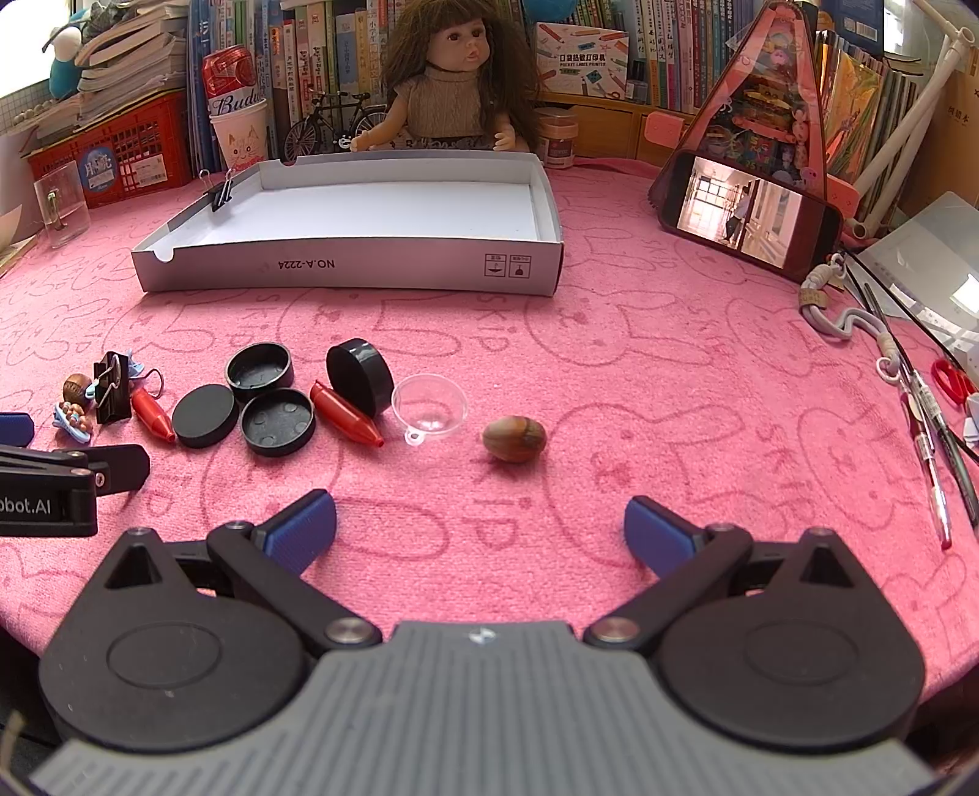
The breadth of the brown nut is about 2.4 centimeters.
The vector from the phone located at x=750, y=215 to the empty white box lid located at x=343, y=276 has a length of 33.5 centimeters.
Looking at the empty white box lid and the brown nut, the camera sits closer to the brown nut.
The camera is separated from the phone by 32.8 centimeters.
